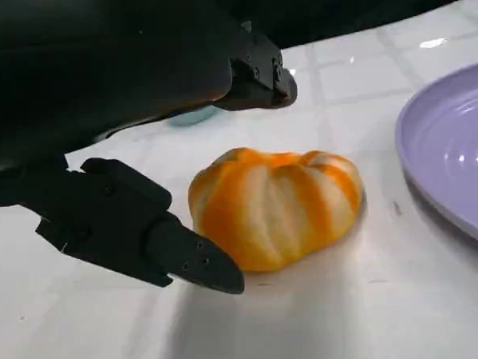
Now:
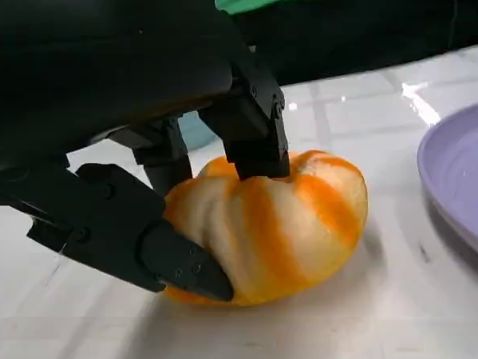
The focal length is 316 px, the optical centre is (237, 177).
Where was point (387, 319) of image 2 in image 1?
[365, 258]
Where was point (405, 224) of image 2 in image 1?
[385, 184]
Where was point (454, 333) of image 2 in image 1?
[412, 265]
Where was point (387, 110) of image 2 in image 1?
[378, 75]
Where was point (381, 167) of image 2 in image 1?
[369, 133]
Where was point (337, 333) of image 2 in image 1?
[329, 270]
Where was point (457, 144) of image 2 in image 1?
[432, 113]
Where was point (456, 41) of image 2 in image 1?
out of view
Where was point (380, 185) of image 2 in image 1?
[367, 150]
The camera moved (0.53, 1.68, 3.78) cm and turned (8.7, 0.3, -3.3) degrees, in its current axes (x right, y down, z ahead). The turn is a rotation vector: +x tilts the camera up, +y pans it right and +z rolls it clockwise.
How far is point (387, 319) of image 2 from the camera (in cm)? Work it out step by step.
In image 1: (365, 258)
Lens distortion: small
Corrected for the turn = (365, 258) rotated by (-8.7, -0.3, 3.3) degrees = (363, 319)
Disparity in x = 363 - 387 = -24 px
Pixels from centre = 363 - 237 = 126 px
Depth = (focal length × move right - pixels from centre × move ahead) / disparity = (316 × 0.53 - 126 × 3.78) / (-24) = (167.48 - 476.28) / (-24) = -308.8 / (-24) = 12.9 cm
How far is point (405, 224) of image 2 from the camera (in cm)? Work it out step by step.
In image 1: (385, 184)
Lens distortion: small
Corrected for the turn = (385, 184) rotated by (-8.7, -0.3, 3.3) degrees = (383, 241)
Disparity in x = 383 - 405 = -22 px
Pixels from centre = 383 - 237 = 146 px
Depth = (focal length × move right - pixels from centre × move ahead) / disparity = (316 × 0.53 - 146 × 3.78) / (-22) = (167.48 - 551.88) / (-22) = -384.4 / (-22) = 17.5 cm
